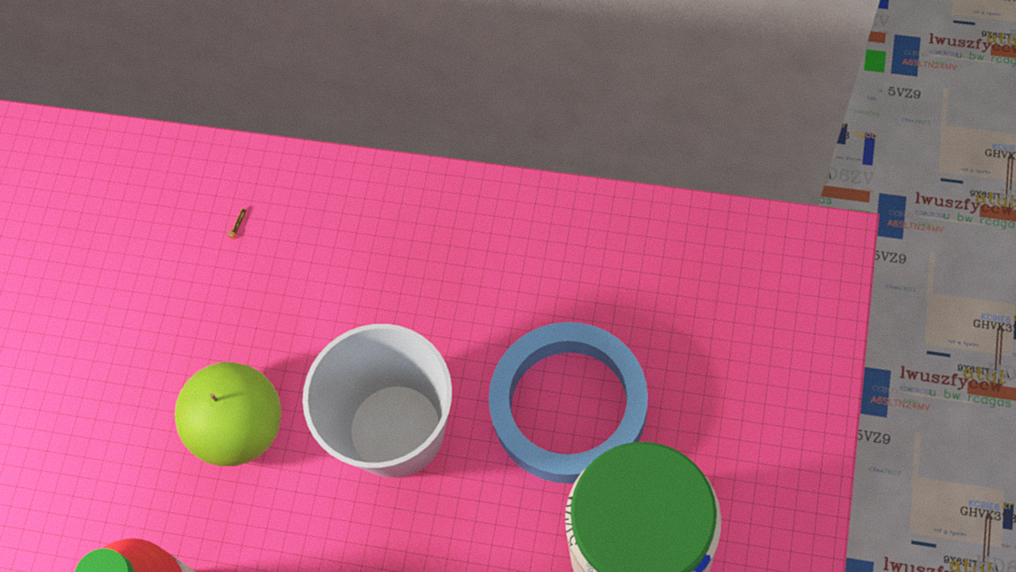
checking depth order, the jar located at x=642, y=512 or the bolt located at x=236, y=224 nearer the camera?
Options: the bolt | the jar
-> the jar
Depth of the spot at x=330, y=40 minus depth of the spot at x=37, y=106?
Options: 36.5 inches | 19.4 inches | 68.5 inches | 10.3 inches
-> 19.4 inches
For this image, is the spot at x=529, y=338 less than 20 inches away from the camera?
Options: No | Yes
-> No
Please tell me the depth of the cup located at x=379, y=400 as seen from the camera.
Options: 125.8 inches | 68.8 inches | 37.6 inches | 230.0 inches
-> 37.6 inches
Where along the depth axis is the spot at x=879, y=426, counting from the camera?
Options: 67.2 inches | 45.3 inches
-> 67.2 inches
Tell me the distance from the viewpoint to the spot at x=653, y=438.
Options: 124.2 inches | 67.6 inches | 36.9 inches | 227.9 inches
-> 36.9 inches
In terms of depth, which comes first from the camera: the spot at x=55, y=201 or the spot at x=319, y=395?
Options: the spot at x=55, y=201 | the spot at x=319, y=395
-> the spot at x=319, y=395
